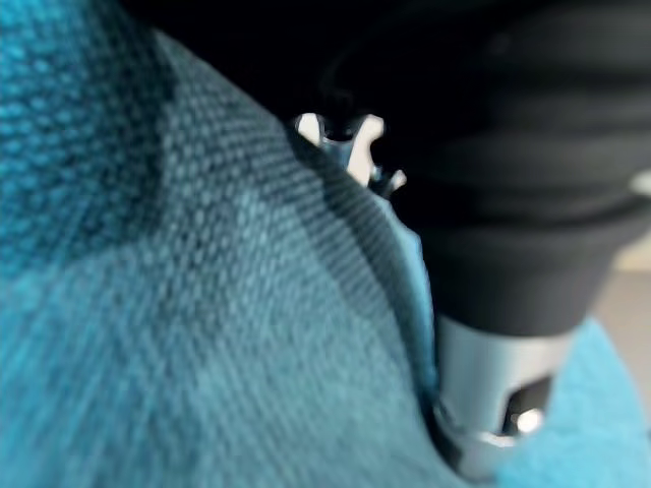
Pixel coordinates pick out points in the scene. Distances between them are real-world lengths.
line length pixel (526,126) to pixel (187,262) - 2.4 inches
pixel (318,278) distance from viewpoint - 3.0 inches
closest between pixel (526,126) and pixel (380,239) - Pixel (526,126)
est. distance pixel (380,239) to pixel (46,93) - 2.7 inches
